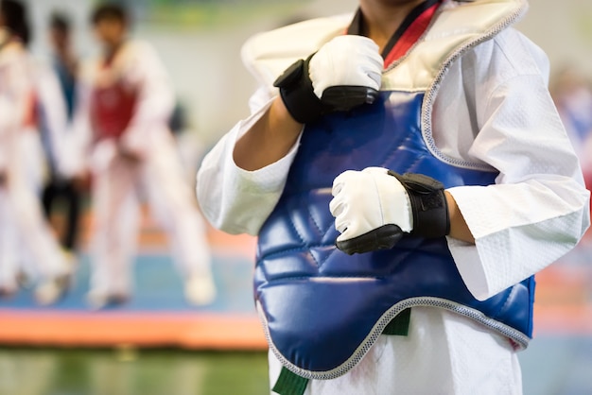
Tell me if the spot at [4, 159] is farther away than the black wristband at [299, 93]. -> Yes
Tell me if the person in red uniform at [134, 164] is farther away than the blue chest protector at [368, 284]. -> Yes
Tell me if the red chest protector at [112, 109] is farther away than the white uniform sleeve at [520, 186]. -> Yes
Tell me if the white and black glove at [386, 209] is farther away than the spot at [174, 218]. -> No
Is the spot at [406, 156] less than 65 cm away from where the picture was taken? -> No
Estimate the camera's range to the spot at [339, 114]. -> 158.2 cm
